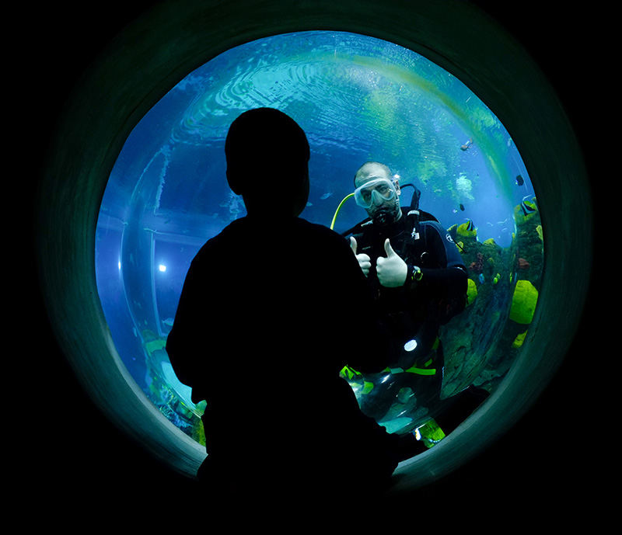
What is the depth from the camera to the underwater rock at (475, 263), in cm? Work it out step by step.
Edge pixels: (479, 252), (475, 273)
Physical span parallel to the image plane ≈ 25.9 cm
Span in pixels = √((479 − 475)² + (273 − 252)²) = 21 px
Focal length ≈ 310 px
Depth = focal length × physical span / span in pixels = 310 × 25.9 / 21 = 382.3 cm
